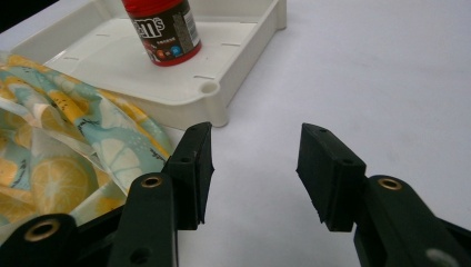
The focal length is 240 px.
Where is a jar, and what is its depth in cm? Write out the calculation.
Location: (162, 28)
Edge pixels: (139, 35), (193, 17)
Size in pixels = √((193 − 139)² + (35 − 17)²) = 57 px
True size ≈ 6.0 cm
Depth = focal length × true size ÷ size in pixels = 240 × 6.0 ÷ 57 = 25.3 cm
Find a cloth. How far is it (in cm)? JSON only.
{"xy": [67, 150], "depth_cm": 16.2}
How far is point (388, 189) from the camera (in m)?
0.066
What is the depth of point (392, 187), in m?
0.067
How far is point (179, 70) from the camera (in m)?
0.268
